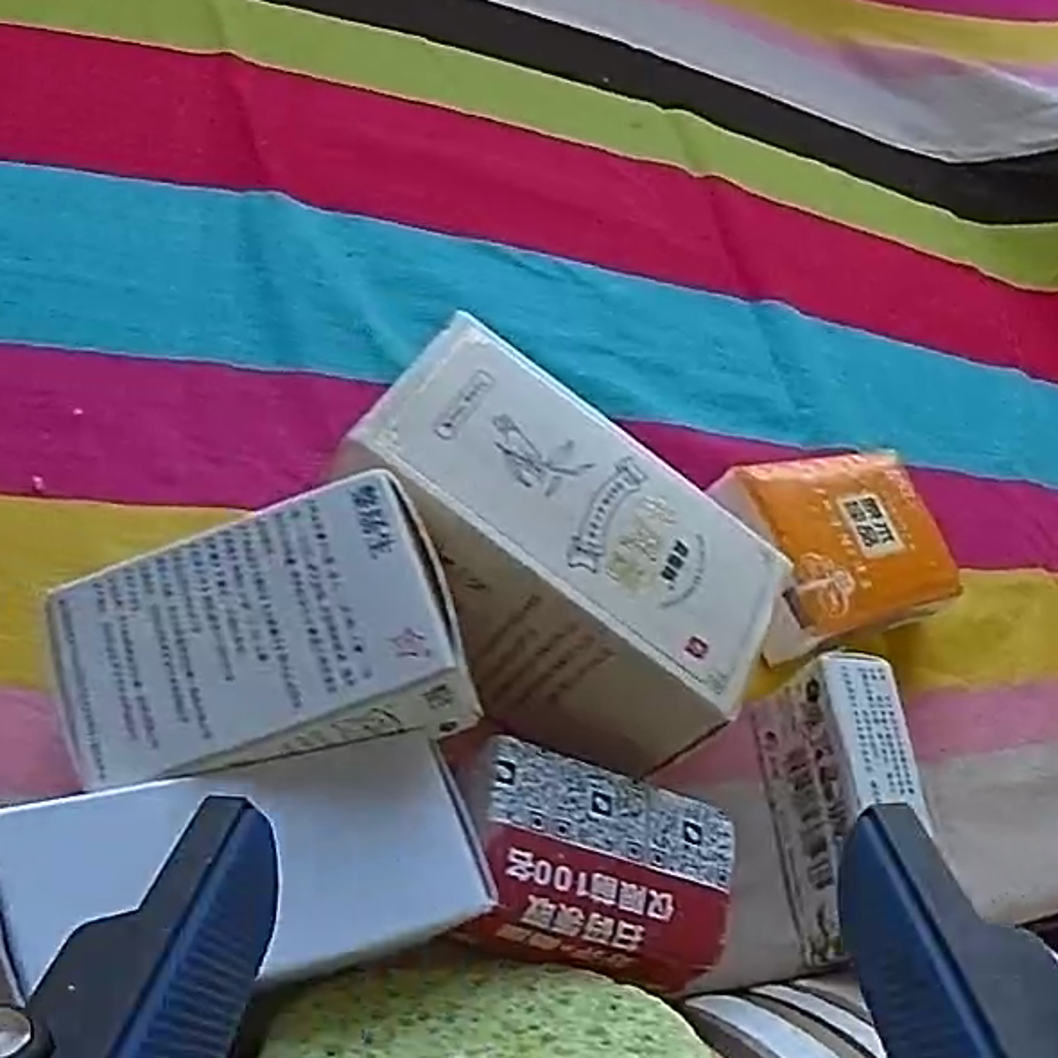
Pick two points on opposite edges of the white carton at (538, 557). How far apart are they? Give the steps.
Physical span ≈ 9.5 cm
Endpoints: (362, 421), (736, 711)
Span in the image = √((736 - 362)² + (711 - 421)²) = 473 px
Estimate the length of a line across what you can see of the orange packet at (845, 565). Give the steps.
Physical span ≈ 5.2 cm
Endpoints: (810, 457), (867, 629)
Span in the image = √((867 - 810)² + (629 - 457)²) = 181 px
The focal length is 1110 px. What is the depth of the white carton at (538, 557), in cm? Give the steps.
Distance = focal length × physical span / span in the image = 1110 × 9.5 / 473 = 22.3 cm
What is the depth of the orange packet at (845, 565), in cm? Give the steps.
Distance = focal length × physical span / span in the image = 1110 × 5.2 / 181 = 31.9 cm
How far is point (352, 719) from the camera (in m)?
0.18
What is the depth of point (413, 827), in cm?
18.5
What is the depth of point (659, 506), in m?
0.24
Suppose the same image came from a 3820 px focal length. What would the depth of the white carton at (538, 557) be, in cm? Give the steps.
Distance = focal length × physical span / span in the image = 3820 × 9.5 / 473 = 76.7 cm
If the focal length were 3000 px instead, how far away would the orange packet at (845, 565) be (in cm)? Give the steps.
Distance = focal length × physical span / span in the image = 3000 × 5.2 / 181 = 86.2 cm
